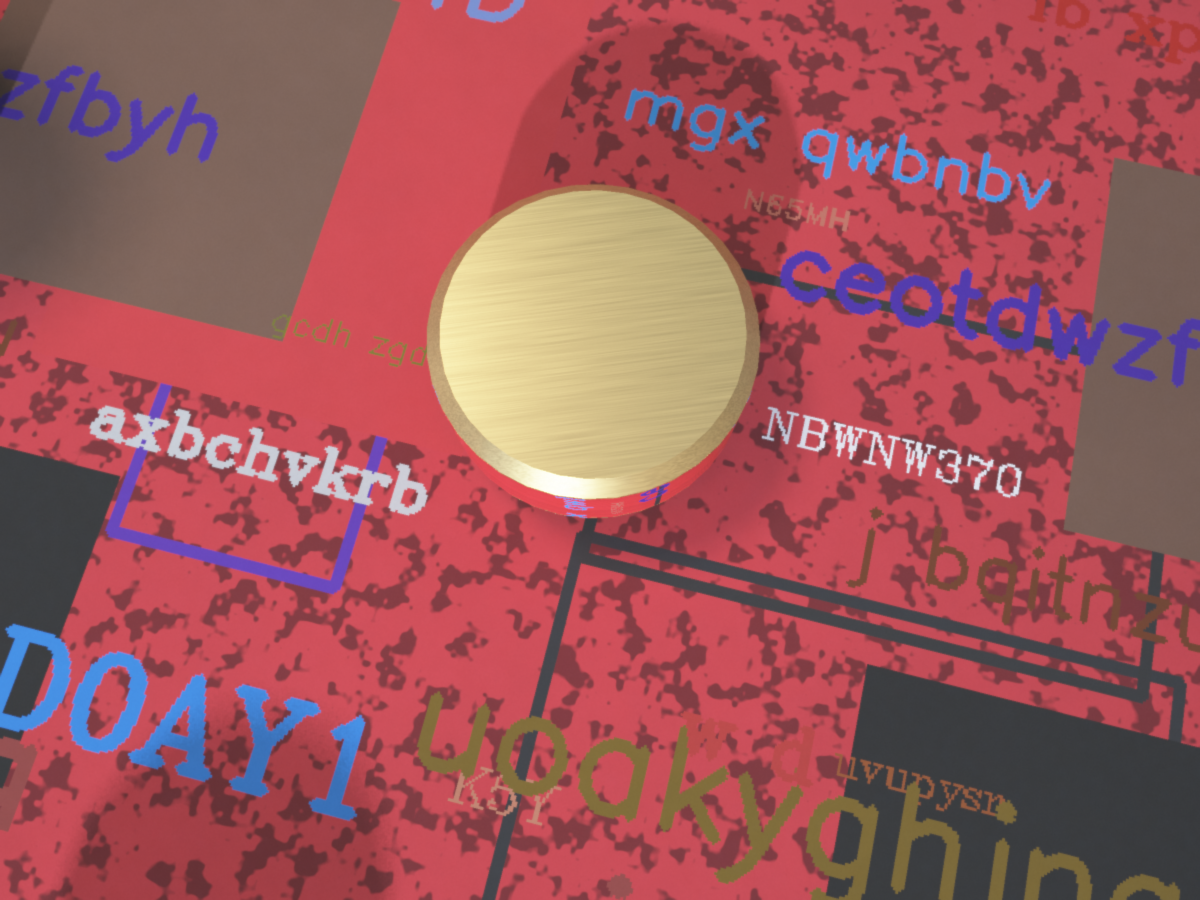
(1) So how far is the spot at pixel (902,767) from the spot at pixel (466,378)? Answer in mm.
Solution: The distance from the spot at pixel (902,767) to the spot at pixel (466,378) is 150mm.
(2) How long would a straight line from the can near (593,349) to the spot at pixel (445,779) be? Answer in mm.
Solution: The distance from the can near (593,349) to the spot at pixel (445,779) is 117mm.
(3) How much distance separates the camera from the can near (593,349)? Answer in mm.
Solution: The distance from the camera to the can near (593,349) comes out to 245mm.
(4) Find out if the spot at pixel (445,779) is farther than 400mm from the camera
(Y/N)
Solution: N.
